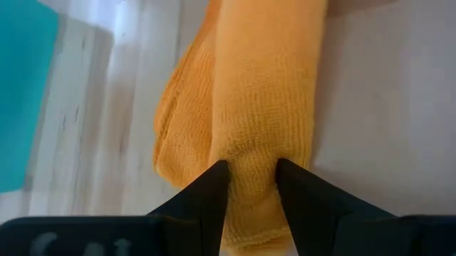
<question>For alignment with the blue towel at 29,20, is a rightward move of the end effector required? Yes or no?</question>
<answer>No.</answer>
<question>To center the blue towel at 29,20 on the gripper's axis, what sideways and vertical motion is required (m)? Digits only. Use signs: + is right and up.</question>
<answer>[-0.244, 0.085]</answer>
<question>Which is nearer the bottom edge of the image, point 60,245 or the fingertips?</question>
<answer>Point 60,245.</answer>
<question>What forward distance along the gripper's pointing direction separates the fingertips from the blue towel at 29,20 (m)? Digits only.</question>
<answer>0.196</answer>
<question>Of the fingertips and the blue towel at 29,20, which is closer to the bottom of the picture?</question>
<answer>The fingertips.</answer>
